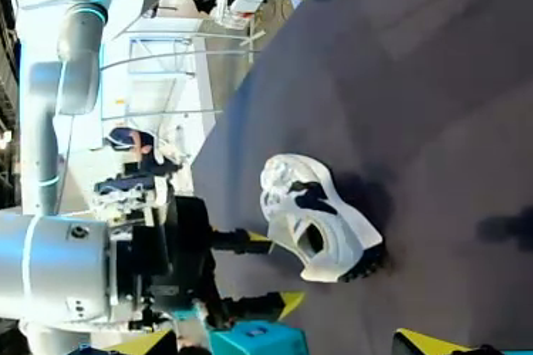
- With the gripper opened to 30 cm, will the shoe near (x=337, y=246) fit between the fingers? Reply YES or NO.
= YES
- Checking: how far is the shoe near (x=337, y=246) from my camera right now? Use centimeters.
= 40.3
